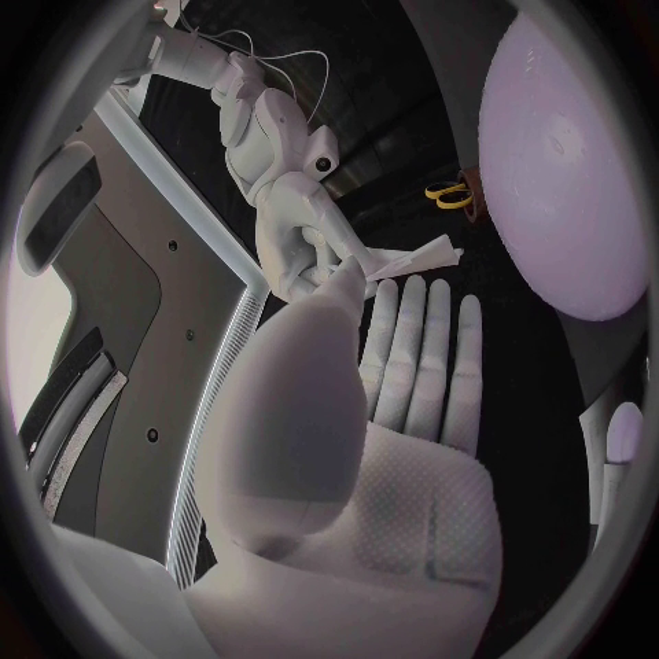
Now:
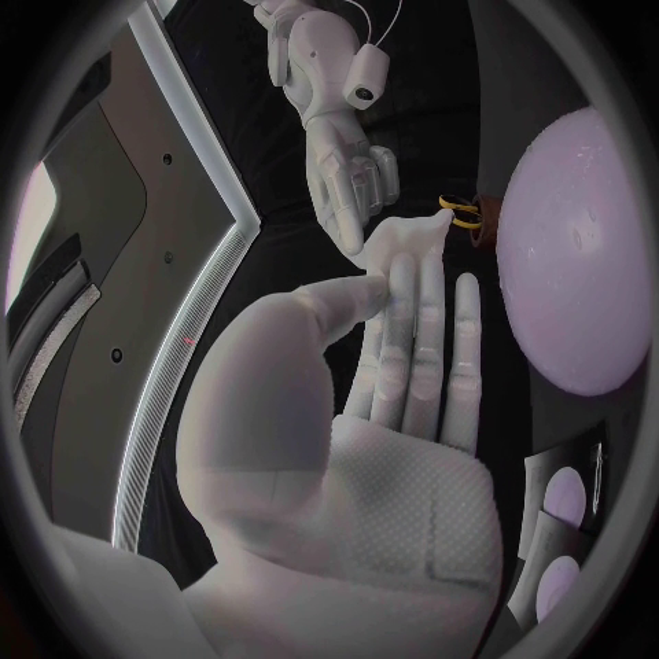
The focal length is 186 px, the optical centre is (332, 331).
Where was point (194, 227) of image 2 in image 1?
[209, 301]
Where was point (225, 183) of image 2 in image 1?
[230, 253]
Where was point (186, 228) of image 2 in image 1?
[201, 304]
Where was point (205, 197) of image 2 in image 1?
[214, 271]
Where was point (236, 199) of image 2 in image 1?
[244, 266]
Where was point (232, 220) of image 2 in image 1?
[244, 285]
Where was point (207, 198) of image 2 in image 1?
[216, 271]
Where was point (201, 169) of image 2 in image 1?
[205, 246]
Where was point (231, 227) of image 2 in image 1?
[243, 292]
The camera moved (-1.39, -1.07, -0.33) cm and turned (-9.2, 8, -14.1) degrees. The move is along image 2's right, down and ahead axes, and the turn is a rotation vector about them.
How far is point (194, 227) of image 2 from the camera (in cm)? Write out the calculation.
Match in image 1: (209, 301)
Lens distortion: too large to triangulate
Depth ≈ 99.7 cm
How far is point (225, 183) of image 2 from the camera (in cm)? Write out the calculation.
Match in image 1: (230, 253)
Lens distortion: too large to triangulate
Depth ≈ 109.4 cm
